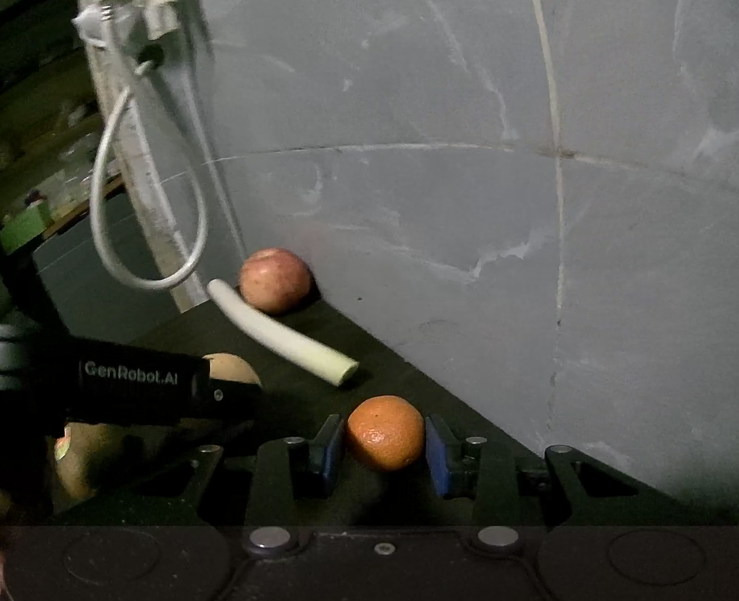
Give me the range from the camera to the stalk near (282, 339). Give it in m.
0.280m
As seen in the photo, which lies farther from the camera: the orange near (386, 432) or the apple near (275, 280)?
the apple
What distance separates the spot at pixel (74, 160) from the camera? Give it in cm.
136.3cm
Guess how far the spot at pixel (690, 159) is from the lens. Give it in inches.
2.8in
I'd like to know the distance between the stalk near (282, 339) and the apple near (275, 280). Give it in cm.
7.8cm
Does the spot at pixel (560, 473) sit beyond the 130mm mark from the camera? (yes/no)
no
